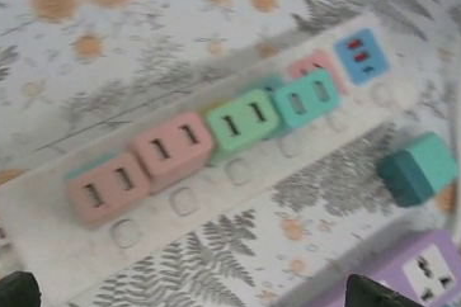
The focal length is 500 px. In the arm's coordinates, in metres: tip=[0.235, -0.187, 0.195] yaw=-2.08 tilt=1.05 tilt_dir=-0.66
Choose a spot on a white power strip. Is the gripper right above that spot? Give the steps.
White power strip: pixel (51, 248)
Where the gripper would land: (122, 293)
Gap right in the picture ≈ -0.046 m
Gap up in the picture ≈ 0.026 m
Picture right, in the arm's axes = (cos(yaw), sin(yaw)) = (cos(-2.08), sin(-2.08)) = (-0.487, -0.873)
Picture up, in the arm's axes = (-sin(yaw), cos(yaw)) = (0.873, -0.487)
Move = gap right × picture right + gap up × picture up = -0.046 × (-0.487, -0.873) + 0.026 × (0.873, -0.487) = (0.045, 0.027) m
New position = tip + move = (0.235, -0.187) + (0.045, 0.027) = (0.280, -0.160) m
Length of the move = √(0.045² + 0.027²) = 0.052 m
Lined up (within 0.02 m)? 0.052 ≥ 0.02, so no
